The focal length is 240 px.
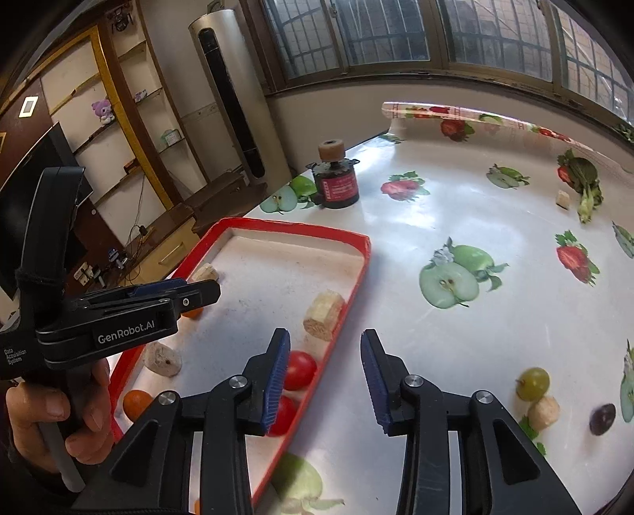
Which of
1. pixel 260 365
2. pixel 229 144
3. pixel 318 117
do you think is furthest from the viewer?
pixel 229 144

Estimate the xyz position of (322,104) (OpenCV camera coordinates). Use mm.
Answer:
(-6, -1163, 1400)

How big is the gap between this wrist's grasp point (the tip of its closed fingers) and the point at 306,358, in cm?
4.6

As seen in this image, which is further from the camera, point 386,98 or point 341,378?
point 386,98

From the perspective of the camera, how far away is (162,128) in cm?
134.0

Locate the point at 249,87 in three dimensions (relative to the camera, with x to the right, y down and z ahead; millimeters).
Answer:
(-539, -1354, 1346)

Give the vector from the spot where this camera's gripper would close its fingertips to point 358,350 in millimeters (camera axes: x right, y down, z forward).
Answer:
(27, 26, 60)

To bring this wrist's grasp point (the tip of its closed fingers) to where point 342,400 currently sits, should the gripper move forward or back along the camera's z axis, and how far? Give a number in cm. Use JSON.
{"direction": "forward", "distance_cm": 3.5}

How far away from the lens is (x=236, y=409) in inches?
2.56

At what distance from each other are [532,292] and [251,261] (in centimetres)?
30.9

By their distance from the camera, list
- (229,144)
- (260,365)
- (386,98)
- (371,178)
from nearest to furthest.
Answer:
(260,365) < (371,178) < (386,98) < (229,144)

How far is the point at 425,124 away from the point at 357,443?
0.56 metres

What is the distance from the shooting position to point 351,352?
18.9cm

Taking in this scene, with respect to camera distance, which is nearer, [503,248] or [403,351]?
[403,351]

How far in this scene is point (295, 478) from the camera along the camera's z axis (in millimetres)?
128

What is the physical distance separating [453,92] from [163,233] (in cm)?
197.6

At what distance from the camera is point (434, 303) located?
199 millimetres

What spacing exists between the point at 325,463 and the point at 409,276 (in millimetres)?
179

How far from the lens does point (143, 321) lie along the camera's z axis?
92 mm

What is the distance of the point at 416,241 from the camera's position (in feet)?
0.83

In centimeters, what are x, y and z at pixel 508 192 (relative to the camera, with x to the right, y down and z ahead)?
(28.0, -12.2, 27.6)

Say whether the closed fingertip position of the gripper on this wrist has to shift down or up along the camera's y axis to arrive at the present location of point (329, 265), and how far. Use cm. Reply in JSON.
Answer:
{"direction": "up", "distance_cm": 4.4}

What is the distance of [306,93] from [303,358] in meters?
1.82

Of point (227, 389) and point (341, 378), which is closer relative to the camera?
point (227, 389)

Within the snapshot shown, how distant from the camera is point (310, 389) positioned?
0.15 meters

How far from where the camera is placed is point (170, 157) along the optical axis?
1.50 meters

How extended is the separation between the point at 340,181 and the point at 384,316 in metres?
0.19
